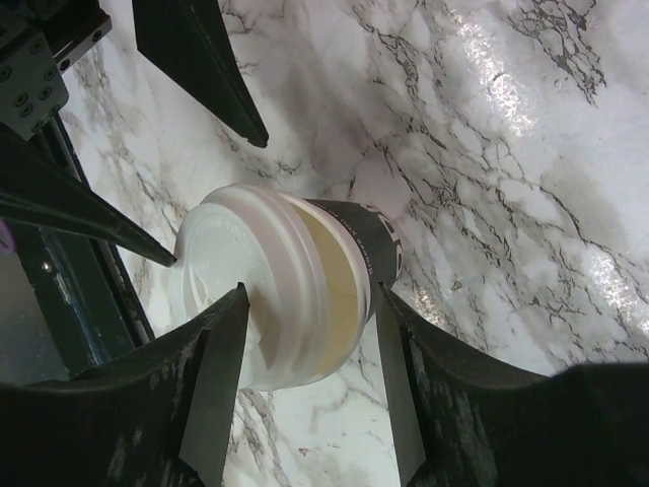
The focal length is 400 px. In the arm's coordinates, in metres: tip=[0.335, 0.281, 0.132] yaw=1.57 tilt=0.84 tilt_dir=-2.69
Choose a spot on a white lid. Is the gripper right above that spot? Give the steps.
White lid: pixel (244, 235)
Going straight down, the gripper lands at: (311, 298)
Offset right in the image ~ -0.022 m
Offset up in the image ~ 0.024 m
Image right, in the arm's axes = (cos(yaw), sin(yaw)) = (cos(1.57), sin(1.57)) = (0.001, 1.000)
Image up, in the arm's axes = (-sin(yaw), cos(yaw)) = (-1.000, 0.001)
Move = offset right * image right + offset up * image up = -0.022 * (0.001, 1.000) + 0.024 * (-1.000, 0.001) = (-0.024, -0.022) m
Goal = tip + move = (0.335, 0.281) + (-0.024, -0.022) = (0.311, 0.259) m
Length of the move = sqrt((-0.024)**2 + (-0.022)**2) = 0.033 m
Lined up (within 0.02 m)? 0.033 >= 0.02, so no
